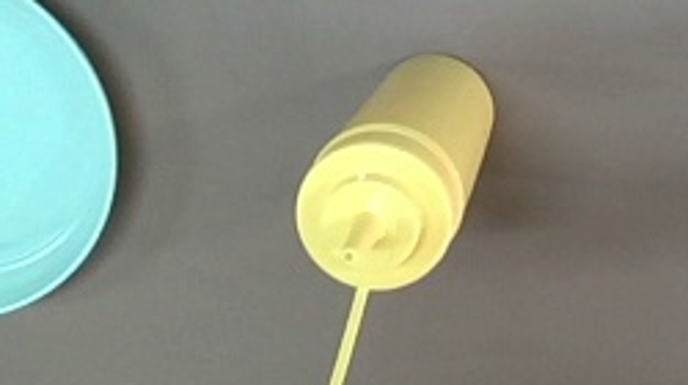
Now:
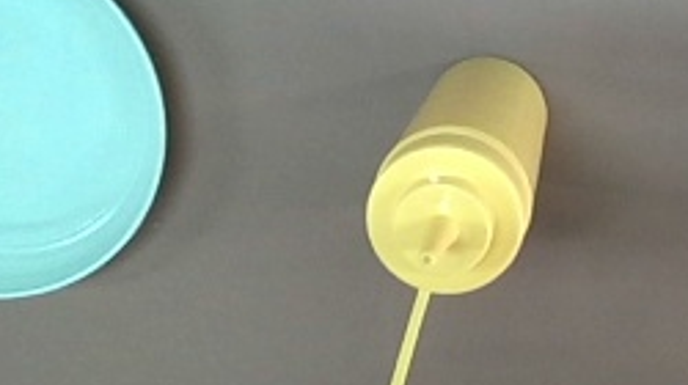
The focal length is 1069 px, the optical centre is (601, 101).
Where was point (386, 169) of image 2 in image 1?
[314, 168]
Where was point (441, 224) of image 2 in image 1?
[367, 220]
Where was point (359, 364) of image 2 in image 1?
[325, 367]
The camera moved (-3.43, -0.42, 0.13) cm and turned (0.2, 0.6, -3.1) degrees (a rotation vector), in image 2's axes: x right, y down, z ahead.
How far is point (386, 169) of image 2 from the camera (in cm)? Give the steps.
Match in image 1: (314, 168)
Lens distortion: small
Without the rotation = (314, 168) rotated by (-0.2, -0.6, 3.1) degrees = (299, 156)
Disparity in x = 299 - 386 = -87 px
Pixels from centre = 299 - 601 = -302 px
Depth = (focal length * move right - pixels from centre * move ahead) / disparity = (1069 * (-3.43) - (-302) * 0.13) / (-87) = (-3666.67 - (-39.26)) / (-87) = -3627.41 / (-87) = 41.7 cm
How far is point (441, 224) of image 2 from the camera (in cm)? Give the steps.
Match in image 1: (367, 220)
Lens distortion: small
Without the rotation = (367, 220) rotated by (-0.2, -0.6, 3.1) degrees = (349, 211)
Disparity in x = 349 - 441 = -92 px
Pixels from centre = 349 - 601 = -252 px
Depth = (focal length * move right - pixels from centre * move ahead) / disparity = (1069 * (-3.43) - (-252) * 0.13) / (-92) = (-3666.67 - (-32.76)) / (-92) = -3633.91 / (-92) = 39.5 cm
